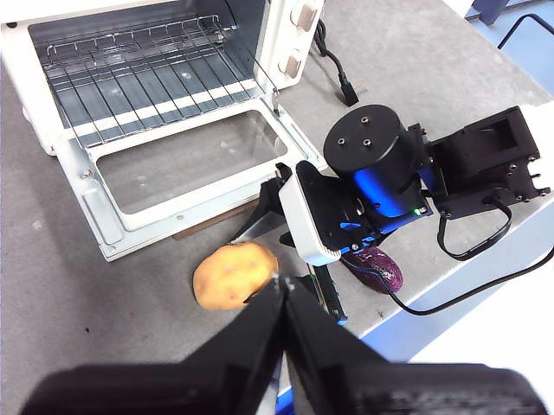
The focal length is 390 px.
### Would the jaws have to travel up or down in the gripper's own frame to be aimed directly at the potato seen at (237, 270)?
down

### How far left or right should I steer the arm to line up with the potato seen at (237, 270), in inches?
left: 1.9 in

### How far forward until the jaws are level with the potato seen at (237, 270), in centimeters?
25.4 cm

